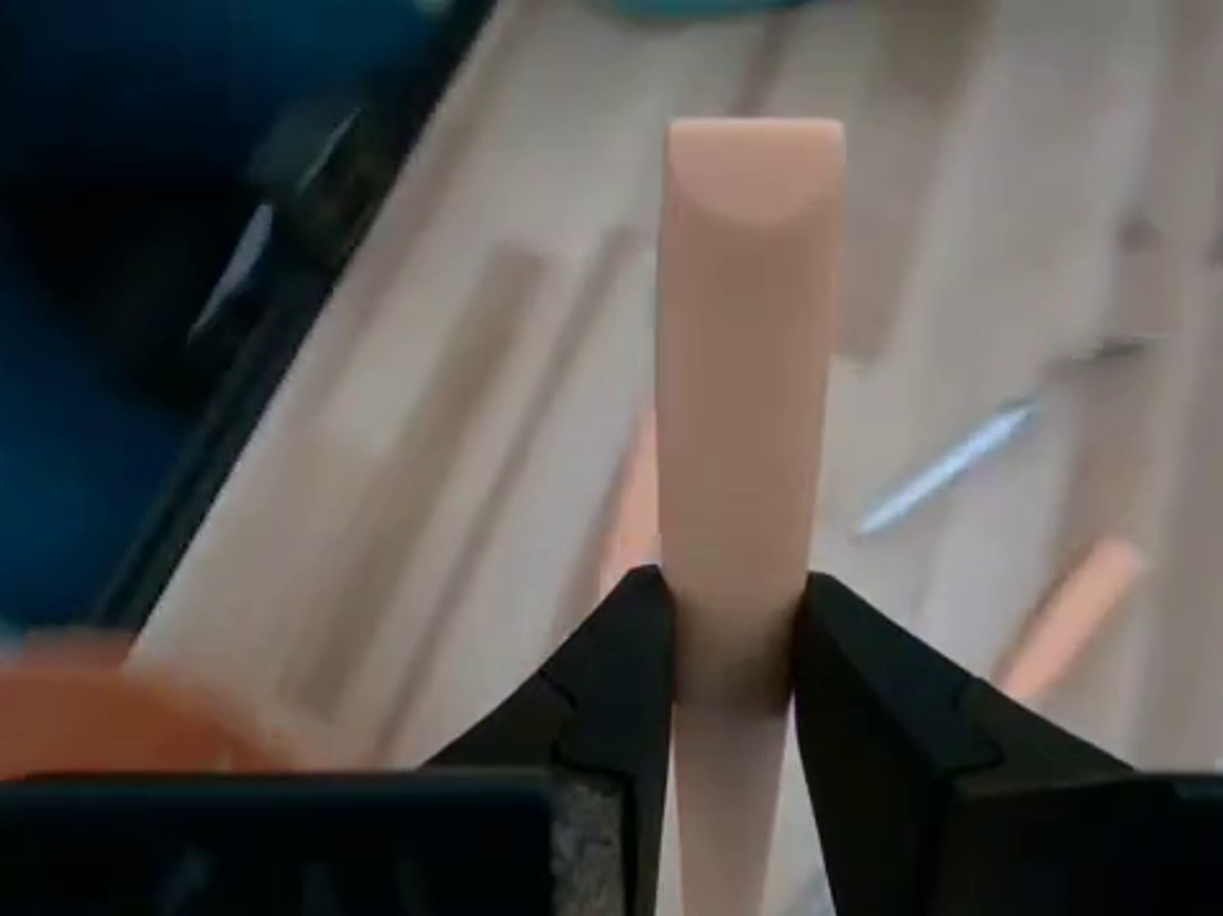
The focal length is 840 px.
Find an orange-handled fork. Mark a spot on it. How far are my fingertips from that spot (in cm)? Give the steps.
Where the fingertips would meet: pixel (733, 608), depth ≈ 10.9 cm
Orange-handled fork: pixel (747, 386), depth ≈ 8.7 cm
Ahead = object depth - fingertip depth = 8.7 - 10.9 = -2.2 cm
Right of the fingertips ≈ -0.1 cm
Down from the fingertips ≈ -2.7 cm
Total distance = √(ahead² + right² + down²) = √((-2.2)² + (-0.1)² + (-2.7)²) = 3.5 cm
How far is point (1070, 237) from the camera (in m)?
0.389
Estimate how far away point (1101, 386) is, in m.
0.365
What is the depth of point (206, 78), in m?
0.425
